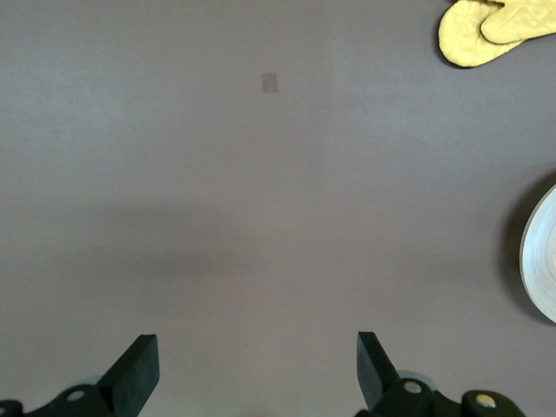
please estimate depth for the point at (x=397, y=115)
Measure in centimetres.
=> 54
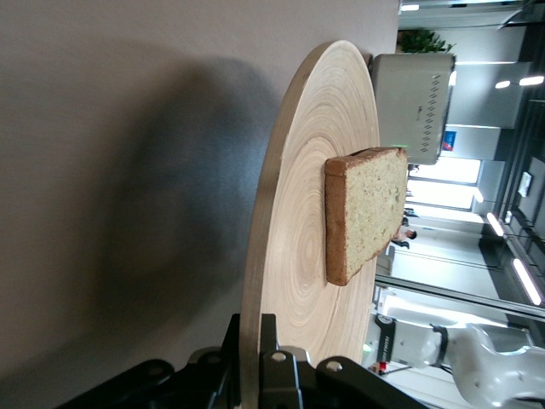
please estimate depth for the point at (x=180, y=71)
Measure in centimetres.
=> 17
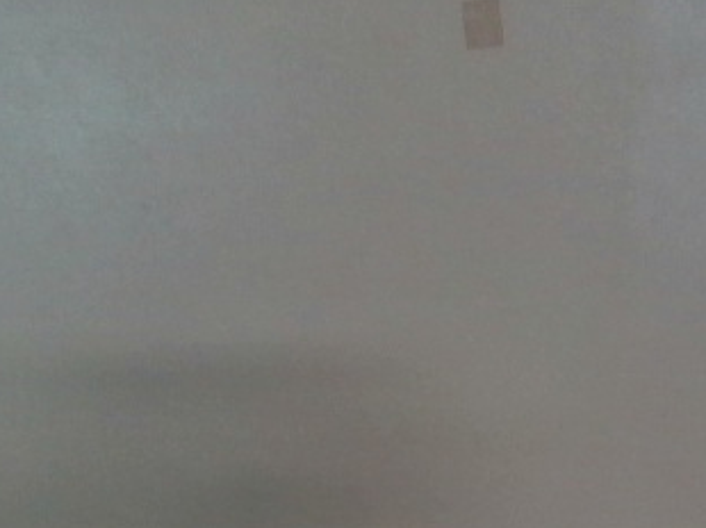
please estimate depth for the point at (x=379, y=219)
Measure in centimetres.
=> 58
